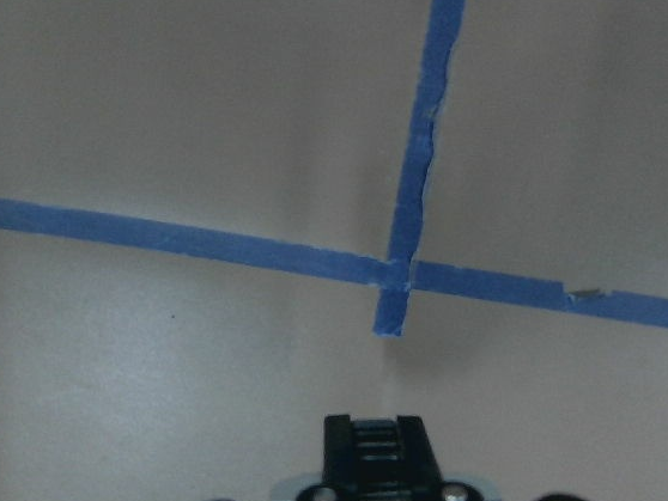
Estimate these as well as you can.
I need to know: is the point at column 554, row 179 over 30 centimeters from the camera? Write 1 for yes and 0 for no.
0
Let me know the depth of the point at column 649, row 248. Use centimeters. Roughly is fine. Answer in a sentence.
From the lens, the point at column 649, row 248 is about 18 centimeters away.
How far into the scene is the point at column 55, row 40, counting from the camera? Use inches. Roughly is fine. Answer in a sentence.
In this image, the depth of the point at column 55, row 40 is roughly 7 inches.
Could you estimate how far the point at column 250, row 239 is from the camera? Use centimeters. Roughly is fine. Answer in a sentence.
Relative to the camera, the point at column 250, row 239 sits at a depth of 18 centimeters.
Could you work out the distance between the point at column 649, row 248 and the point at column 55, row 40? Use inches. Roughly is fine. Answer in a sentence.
Measured point to point, the point at column 649, row 248 and the point at column 55, row 40 are 8 inches apart.
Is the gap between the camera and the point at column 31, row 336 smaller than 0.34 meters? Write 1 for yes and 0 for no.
1
